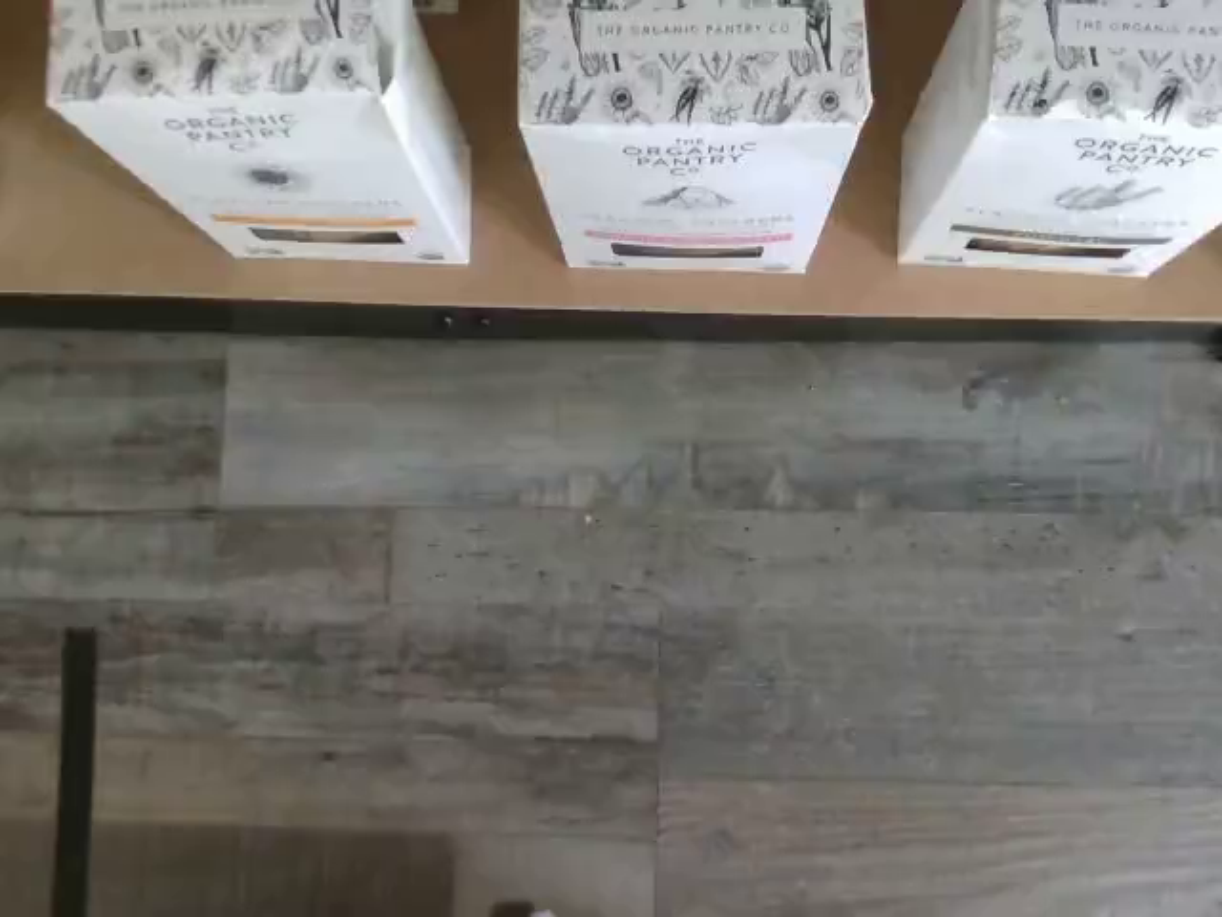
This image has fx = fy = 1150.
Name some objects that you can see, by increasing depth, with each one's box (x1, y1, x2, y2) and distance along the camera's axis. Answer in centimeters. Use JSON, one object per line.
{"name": "white cardboard box", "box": [519, 0, 873, 273], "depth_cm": 40.4}
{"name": "white cardboard box", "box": [899, 0, 1222, 277], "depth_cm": 40.4}
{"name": "white cardboard box", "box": [48, 0, 470, 264], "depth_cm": 42.8}

